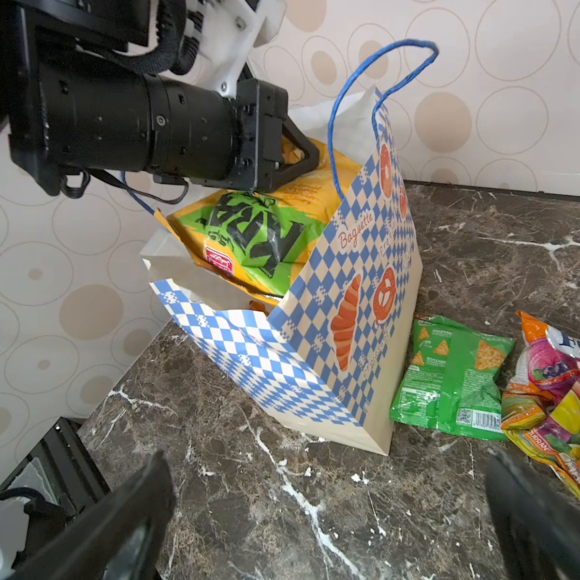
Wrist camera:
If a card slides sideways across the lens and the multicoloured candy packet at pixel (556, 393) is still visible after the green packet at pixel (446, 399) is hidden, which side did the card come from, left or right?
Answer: left
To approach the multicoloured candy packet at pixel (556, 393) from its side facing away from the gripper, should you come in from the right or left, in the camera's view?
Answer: right
